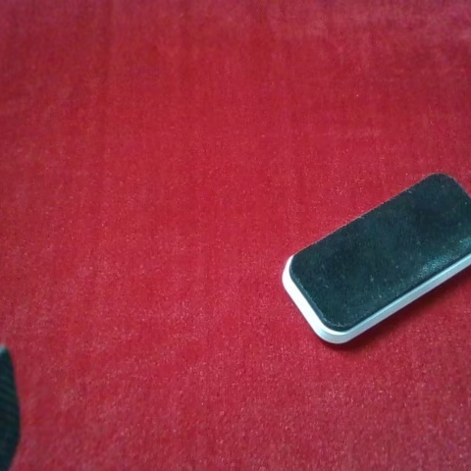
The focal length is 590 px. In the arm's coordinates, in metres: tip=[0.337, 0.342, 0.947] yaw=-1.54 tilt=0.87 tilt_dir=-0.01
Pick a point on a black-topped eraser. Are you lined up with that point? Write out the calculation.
Black-topped eraser: pixel (388, 257)
Going straight down, the gripper lands: below the image
Offset right in the image ≈ 0.092 m
Offset up in the image ≈ 0.119 m
Image right, in the arm's axes = (cos(yaw), sin(yaw)) = (cos(-1.54), sin(-1.54)) = (0.031, -1.000)
Image up, in the arm's axes = (-sin(yaw), cos(yaw)) = (1.000, 0.031)
Move = offset right · image right + offset up · image up = 0.092 · (0.031, -1.000) + 0.119 · (1.000, 0.031) = (0.122, -0.088) m
Goal = tip + move = (0.337, 0.342) + (0.122, -0.088) = (0.459, 0.254) m
Distance to move = √(0.122² + (-0.088)²) = 0.150 m
Lined up (within 0.02 m)? 0.150 ≥ 0.02, so no
